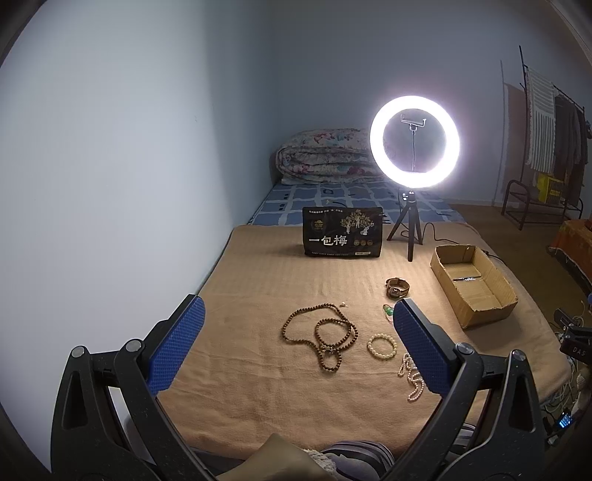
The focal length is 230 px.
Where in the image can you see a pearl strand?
(411, 376)

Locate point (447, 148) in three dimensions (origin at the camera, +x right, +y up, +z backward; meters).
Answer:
(0.414, 0.232, -0.491)

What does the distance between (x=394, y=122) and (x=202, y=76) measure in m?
0.586

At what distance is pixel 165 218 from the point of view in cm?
46.1

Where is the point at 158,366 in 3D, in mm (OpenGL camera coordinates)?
(-51, -49, -62)

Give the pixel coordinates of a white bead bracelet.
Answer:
[382, 346]

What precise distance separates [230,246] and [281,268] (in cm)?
22.6

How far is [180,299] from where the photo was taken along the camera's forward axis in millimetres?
505

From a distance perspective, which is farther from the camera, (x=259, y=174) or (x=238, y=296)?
(x=259, y=174)

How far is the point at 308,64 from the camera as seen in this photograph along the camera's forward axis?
143.0cm

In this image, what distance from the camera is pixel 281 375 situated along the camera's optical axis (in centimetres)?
35.6

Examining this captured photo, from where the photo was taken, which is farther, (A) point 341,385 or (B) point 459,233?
(B) point 459,233

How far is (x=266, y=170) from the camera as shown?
128.1 cm

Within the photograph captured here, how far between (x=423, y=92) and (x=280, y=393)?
6.943 feet

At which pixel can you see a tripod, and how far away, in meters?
(411, 217), 0.624 meters

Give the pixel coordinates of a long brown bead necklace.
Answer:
(321, 335)

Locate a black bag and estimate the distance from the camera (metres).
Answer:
[342,232], 0.658 metres

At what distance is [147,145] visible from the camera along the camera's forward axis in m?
0.379

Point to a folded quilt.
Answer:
[326, 157]

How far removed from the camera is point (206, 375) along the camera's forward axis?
351 mm

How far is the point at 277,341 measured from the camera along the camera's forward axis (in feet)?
1.399

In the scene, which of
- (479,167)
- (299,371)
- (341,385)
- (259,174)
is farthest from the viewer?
(479,167)

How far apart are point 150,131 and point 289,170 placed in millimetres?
1029
